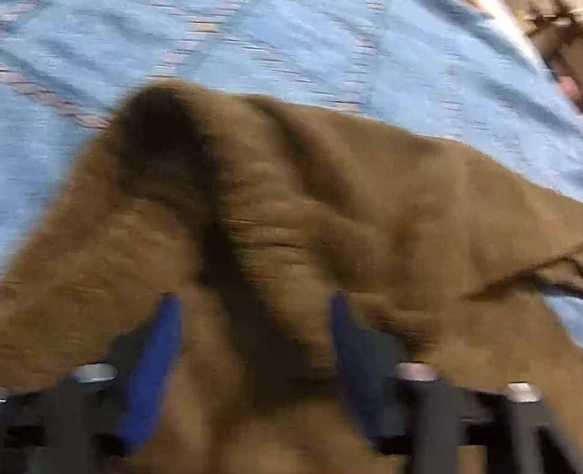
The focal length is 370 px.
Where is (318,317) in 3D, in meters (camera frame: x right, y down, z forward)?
(0.011, 0.032, 0.147)

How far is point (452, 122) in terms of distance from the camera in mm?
394

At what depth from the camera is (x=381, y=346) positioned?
8.9 centimetres

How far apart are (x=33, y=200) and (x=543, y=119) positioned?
2.526 feet

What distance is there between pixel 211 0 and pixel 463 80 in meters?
0.371

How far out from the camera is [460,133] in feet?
1.284

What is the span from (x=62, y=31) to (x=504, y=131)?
54.6 cm

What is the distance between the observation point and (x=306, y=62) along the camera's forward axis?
301mm

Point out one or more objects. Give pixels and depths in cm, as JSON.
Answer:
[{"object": "blue patterned bedspread", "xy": [78, 5], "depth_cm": 20.5}]

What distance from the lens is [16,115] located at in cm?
16.1

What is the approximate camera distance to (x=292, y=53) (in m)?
0.297

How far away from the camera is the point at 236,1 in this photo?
0.289 meters

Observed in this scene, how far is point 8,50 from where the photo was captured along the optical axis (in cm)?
16.8

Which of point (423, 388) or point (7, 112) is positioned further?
point (7, 112)

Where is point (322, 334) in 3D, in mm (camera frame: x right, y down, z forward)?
(13, 39, 145)

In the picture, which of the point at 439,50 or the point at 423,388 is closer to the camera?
the point at 423,388

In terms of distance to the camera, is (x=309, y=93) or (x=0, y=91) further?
(x=309, y=93)
